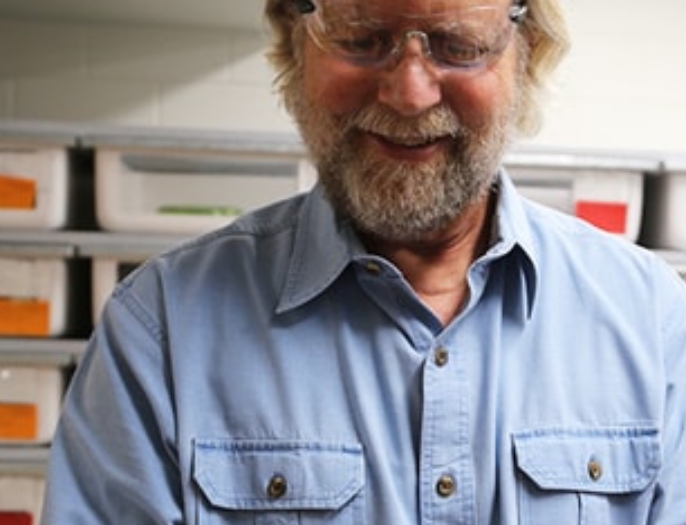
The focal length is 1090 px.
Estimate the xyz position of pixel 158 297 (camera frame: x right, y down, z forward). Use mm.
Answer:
(-211, 41, 1287)

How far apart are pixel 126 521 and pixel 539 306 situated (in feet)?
1.76

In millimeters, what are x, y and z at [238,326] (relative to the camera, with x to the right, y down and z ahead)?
(-119, 74, 1275)

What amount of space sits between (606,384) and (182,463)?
0.50m

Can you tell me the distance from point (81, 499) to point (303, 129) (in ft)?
1.64

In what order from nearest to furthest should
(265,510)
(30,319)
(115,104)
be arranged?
(265,510) < (30,319) < (115,104)

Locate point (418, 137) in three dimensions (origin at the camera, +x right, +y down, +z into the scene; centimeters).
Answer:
(9, -14, 124)

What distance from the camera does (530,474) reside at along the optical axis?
1203 mm

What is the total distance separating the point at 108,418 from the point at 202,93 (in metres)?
2.86

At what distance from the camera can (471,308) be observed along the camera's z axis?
1278mm

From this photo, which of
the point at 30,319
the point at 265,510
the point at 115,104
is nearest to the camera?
the point at 265,510

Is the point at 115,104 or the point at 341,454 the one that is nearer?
the point at 341,454

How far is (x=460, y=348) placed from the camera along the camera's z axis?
1.26 meters

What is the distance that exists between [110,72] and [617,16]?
186 centimetres

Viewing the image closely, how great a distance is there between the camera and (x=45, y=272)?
3101 mm

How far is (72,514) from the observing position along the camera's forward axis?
1.20m

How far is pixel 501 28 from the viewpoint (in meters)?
1.24

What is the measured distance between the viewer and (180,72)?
395cm

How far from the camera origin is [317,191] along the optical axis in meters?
1.38

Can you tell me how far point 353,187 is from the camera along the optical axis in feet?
4.18

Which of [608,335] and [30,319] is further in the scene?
[30,319]

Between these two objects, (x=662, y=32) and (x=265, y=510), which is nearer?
(x=265, y=510)

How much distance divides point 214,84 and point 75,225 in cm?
87
